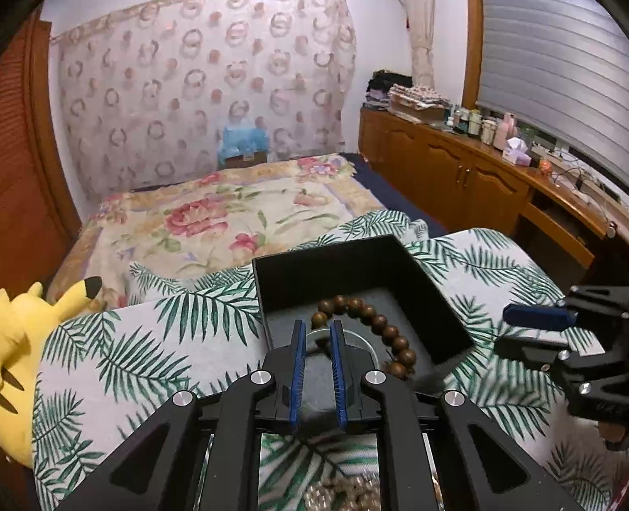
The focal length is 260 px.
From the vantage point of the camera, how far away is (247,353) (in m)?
0.20

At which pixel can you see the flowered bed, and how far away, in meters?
[219,223], 0.879 meters

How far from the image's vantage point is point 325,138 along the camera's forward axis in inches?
76.15

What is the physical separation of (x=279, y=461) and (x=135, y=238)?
38.73 inches

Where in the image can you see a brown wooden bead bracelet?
(385, 326)

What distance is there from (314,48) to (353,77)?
16.29 inches

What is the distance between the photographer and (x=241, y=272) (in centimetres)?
64.9

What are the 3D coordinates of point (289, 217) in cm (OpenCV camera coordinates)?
(-9.1, -13.7, 90.6)

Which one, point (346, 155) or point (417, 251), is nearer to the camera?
point (417, 251)

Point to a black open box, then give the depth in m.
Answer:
[344,255], 0.221 m

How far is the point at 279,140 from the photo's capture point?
1854mm

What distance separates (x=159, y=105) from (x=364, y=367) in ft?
6.60

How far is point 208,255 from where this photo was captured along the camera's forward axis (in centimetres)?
73.3

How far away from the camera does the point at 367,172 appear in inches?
48.96

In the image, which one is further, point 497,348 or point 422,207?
point 422,207

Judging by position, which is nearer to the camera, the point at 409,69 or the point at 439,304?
the point at 439,304

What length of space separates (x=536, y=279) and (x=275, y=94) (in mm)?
1951

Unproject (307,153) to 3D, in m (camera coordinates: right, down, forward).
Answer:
(-0.057, -0.830, 1.973)

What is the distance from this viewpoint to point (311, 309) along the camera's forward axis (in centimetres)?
23.2

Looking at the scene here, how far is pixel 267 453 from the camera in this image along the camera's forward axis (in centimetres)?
13.4

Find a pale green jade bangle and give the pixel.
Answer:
(362, 341)

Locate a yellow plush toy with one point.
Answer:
(12, 356)
